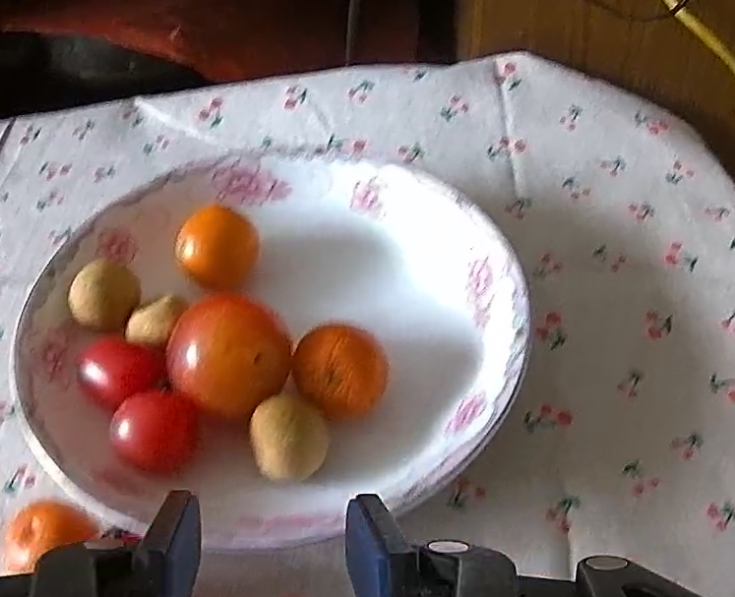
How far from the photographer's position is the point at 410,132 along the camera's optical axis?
1.175 ft

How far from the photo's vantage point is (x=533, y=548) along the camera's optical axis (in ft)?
0.72

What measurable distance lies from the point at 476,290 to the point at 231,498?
0.375 feet

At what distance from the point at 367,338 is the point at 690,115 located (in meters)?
0.26

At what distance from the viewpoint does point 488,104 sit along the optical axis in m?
0.36

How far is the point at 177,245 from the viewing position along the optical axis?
11.78 inches

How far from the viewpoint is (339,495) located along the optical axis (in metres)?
0.22

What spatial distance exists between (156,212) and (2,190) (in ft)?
0.41

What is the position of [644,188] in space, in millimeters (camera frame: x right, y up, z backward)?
(134, 53, -333)

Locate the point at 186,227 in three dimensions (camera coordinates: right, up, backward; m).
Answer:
(-0.070, 0.028, -0.278)

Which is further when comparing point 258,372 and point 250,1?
point 250,1

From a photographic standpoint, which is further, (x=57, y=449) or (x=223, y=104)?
(x=223, y=104)

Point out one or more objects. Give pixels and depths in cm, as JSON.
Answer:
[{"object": "fruit", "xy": [229, 355], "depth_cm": 22.4}]

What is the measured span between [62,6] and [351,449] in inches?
14.05

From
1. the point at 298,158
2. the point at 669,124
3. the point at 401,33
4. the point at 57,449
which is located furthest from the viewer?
the point at 401,33

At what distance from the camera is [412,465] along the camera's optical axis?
22.1 cm

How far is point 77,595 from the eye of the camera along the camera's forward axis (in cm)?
7.6

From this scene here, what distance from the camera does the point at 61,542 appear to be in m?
0.20
